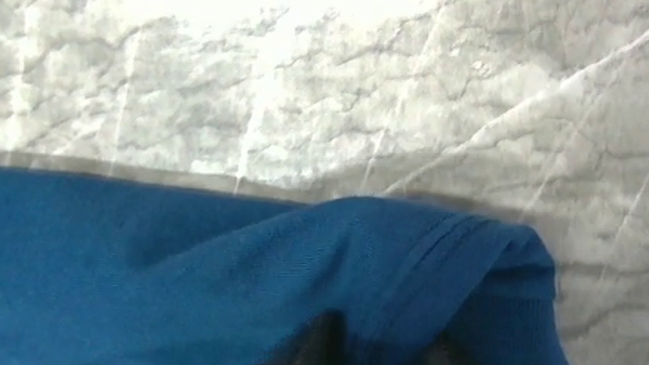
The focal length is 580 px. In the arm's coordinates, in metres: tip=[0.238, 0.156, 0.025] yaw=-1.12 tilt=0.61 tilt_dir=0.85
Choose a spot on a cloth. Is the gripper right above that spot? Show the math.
Cloth: at (82, 304)
Spot straight below the gripper: (374, 328)
Offset right in the picture ≈ -0.087 m
Offset up in the picture ≈ -0.001 m
Picture right, in the arm's axes = (cos(yaw), sin(yaw)) = (cos(-1.12), sin(-1.12)) = (0.436, -0.900)
Picture up, in the arm's axes = (-sin(yaw), cos(yaw)) = (0.900, 0.436)
Move = offset right × picture right + offset up × picture up = -0.087 × (0.436, -0.900) + (-0.001) × (0.900, 0.436) = (-0.039, 0.078) m
Goal = tip + move = (0.238, 0.156) + (-0.039, 0.078) = (0.199, 0.234) m
Length of the move = √((-0.039)² + 0.078²) = 0.087 m
Lined up (within 0.02 m)? 0.087 ≥ 0.02, so no
